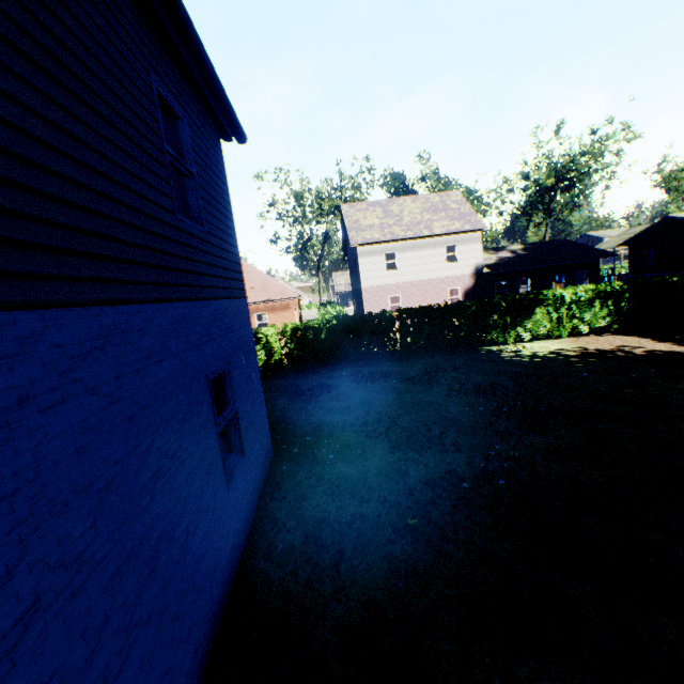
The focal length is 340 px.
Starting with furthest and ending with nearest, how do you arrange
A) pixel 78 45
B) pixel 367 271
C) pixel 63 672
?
pixel 367 271 > pixel 78 45 > pixel 63 672

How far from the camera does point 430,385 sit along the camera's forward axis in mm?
11227

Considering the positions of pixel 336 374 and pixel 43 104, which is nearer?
pixel 43 104

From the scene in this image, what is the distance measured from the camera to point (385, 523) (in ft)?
16.4

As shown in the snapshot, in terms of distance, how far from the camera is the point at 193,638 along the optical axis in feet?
10.3

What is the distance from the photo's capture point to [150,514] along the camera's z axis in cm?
271

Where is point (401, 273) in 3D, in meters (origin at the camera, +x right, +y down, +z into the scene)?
(4.86, -5.65, 28.02)

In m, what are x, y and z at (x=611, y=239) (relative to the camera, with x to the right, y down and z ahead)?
(34.25, -12.95, 43.41)

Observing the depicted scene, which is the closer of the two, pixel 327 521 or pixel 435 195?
pixel 327 521

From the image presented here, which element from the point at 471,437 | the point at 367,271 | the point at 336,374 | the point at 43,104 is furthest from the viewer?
the point at 367,271

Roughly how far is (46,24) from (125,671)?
169 inches

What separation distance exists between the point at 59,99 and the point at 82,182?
1.69 feet

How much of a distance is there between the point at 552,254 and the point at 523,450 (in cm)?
2859

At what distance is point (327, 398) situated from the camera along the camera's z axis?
445 inches

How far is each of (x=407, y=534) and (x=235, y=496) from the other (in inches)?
96.2

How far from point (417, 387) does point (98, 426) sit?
9876 millimetres

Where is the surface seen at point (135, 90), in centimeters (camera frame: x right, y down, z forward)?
(-207, -252, 342)

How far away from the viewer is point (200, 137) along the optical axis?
5.41 metres

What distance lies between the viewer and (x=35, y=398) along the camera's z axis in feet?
5.98

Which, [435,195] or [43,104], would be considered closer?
[43,104]

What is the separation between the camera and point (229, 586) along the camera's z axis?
413cm

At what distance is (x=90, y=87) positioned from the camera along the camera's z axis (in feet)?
8.78

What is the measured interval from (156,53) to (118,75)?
1.41 m
